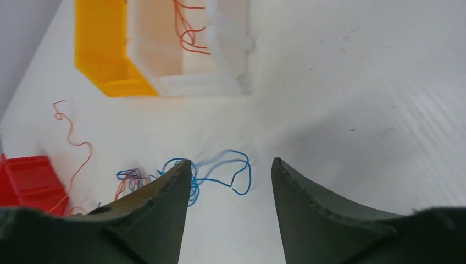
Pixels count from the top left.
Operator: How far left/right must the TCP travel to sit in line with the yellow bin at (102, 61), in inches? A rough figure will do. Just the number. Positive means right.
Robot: -8
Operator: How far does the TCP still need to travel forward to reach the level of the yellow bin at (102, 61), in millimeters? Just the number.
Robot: 225
